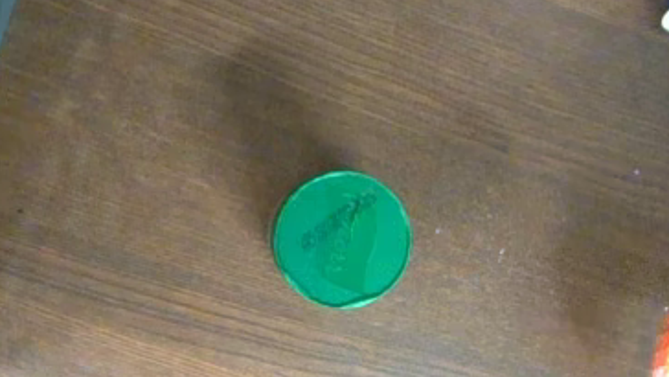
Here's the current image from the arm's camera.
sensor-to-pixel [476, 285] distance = 37.9 centimetres.
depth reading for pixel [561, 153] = 39.1 centimetres.
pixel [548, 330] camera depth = 38.4 centimetres.
